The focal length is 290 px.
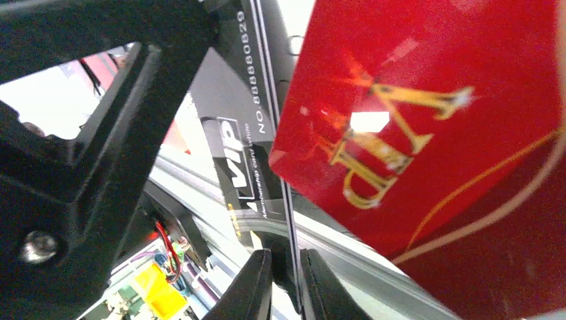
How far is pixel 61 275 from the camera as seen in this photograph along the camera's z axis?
6.3cm

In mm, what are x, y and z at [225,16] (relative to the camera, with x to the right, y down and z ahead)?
(-14, -34, 67)

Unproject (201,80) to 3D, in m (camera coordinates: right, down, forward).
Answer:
(-0.023, -0.023, 0.080)

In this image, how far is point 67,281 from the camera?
0.210ft

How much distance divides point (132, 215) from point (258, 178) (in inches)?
1.35

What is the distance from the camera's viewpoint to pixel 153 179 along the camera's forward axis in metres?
0.254

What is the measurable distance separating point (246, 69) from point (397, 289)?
0.080m

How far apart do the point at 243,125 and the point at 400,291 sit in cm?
7.1

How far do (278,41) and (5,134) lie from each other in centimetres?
7.6

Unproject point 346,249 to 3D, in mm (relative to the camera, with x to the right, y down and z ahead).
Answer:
(21, 29, 97)

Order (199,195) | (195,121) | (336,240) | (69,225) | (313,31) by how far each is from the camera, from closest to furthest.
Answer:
1. (313,31)
2. (69,225)
3. (336,240)
4. (195,121)
5. (199,195)

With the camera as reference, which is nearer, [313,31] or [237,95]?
[313,31]

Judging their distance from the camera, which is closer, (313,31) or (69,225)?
(313,31)

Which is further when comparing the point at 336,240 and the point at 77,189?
the point at 336,240

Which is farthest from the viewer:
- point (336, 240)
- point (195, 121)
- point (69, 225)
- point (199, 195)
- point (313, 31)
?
point (199, 195)

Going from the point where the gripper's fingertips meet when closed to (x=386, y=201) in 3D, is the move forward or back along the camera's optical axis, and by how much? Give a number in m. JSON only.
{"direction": "back", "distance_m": 0.043}

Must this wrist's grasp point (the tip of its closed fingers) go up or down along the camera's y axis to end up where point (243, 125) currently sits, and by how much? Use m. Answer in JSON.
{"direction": "up", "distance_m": 0.044}

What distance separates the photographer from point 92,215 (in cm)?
6.7

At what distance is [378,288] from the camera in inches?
3.81

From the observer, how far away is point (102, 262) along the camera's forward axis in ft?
0.227

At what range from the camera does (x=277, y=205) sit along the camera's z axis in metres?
0.086

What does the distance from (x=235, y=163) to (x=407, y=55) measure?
0.059 meters

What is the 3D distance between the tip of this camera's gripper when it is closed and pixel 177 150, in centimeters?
10.5

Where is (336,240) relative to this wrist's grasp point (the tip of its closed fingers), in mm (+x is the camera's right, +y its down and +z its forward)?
(16, -7, 4)

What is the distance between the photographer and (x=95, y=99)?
0.850ft

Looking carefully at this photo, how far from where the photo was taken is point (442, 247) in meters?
0.048

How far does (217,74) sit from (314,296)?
5.9 cm
